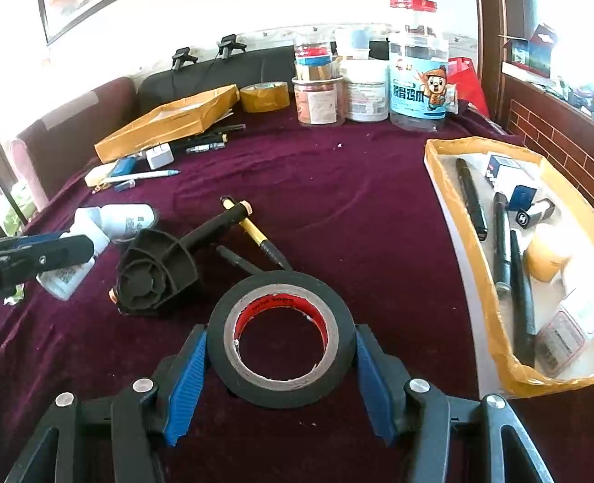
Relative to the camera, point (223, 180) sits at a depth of 13 inches.
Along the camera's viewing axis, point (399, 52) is 14 inches out.
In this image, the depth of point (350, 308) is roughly 7 inches.
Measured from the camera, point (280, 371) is 6 inches away.
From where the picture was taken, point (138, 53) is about 53 inches away.
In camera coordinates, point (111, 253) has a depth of 10 inches.
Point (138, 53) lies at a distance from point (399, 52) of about 72 inches.
